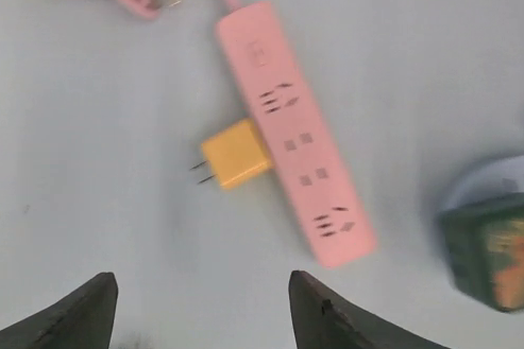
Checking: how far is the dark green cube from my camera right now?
Somewhere near 216 millimeters.
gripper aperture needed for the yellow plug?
Just about 41 millimeters.
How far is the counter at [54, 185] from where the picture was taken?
Depth: 366 millimeters.
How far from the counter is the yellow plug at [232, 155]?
Approximately 164 millimeters.
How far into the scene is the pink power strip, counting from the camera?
That's 298 millimeters.
